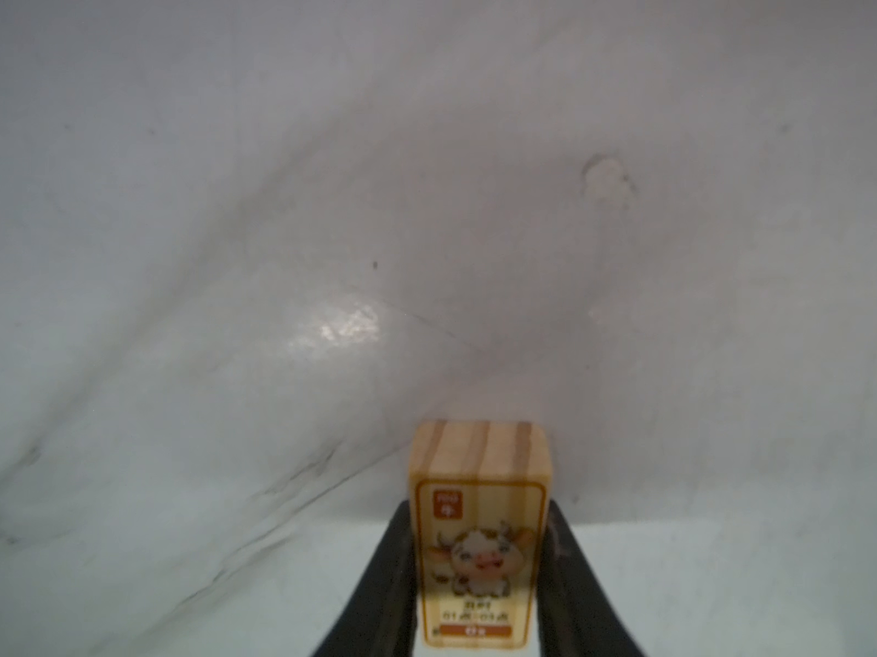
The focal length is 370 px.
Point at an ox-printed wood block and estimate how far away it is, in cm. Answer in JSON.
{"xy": [482, 471], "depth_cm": 7.3}
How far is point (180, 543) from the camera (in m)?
0.105
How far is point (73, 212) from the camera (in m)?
0.068
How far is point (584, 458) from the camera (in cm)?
8.9
